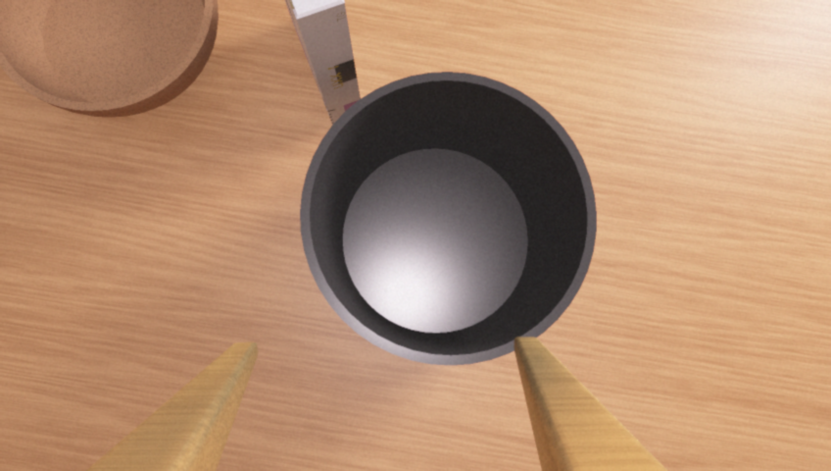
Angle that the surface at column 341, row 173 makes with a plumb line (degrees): 4
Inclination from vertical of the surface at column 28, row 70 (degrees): 15
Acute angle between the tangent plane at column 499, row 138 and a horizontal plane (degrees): 85
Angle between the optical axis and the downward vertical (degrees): 8
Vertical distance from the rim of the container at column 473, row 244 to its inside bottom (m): 0.065
